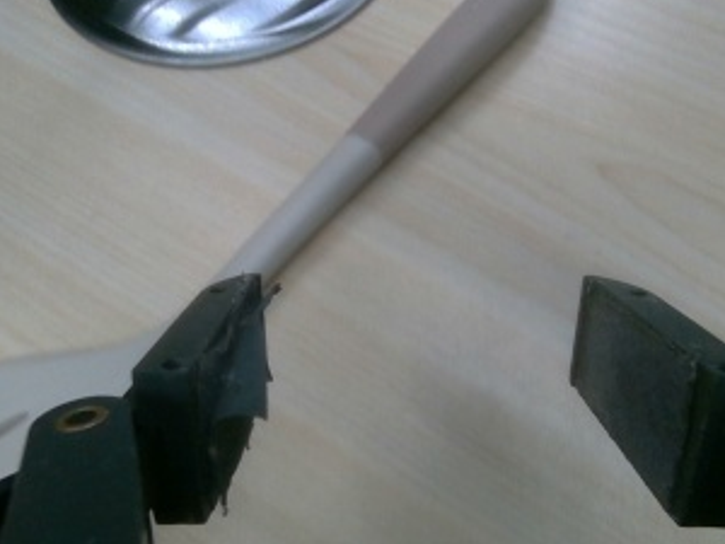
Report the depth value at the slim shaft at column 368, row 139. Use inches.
That's 6.8 inches.

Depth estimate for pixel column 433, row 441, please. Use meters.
It's roughly 0.144 meters from the lens.

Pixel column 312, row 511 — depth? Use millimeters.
Somewhere near 139 millimeters.

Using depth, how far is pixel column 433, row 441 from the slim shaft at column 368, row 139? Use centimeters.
Somewhere around 9.6 centimeters.

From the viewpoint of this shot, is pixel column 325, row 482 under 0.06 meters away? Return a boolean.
False

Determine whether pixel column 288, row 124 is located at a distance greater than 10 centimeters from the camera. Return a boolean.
True

